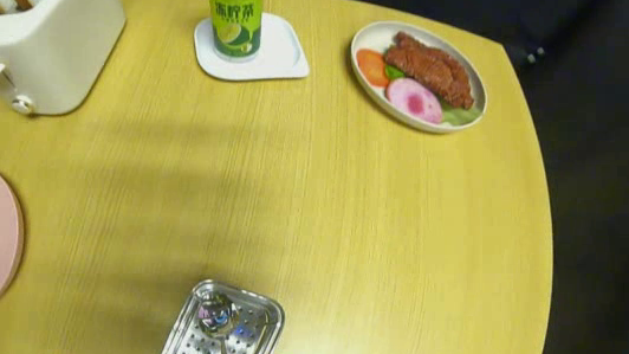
Which has more distance from the camera: the cream toaster at [49, 36] or pixel [354, 39]?
pixel [354, 39]
Estimate, in the real 3D scene, the distance from the cream toaster at [49, 36] to the white coaster at [280, 56].
28.6cm
Calculate the distance from pixel [311, 230] to the table at [350, 255].
5.0cm
Could you estimate how far the white coaster at [280, 56] is from the camera?
49.3cm
Please compute the straight-line distance between pixel [302, 315] and pixel [331, 10].
51.1cm
How long would a straight line from pixel [373, 194] to pixel [354, 39] be?
24.0cm
Guess how far pixel [302, 315] is from the lens.
35.5cm
In this image, is pixel [331, 10] over 30cm away from the camera?
yep
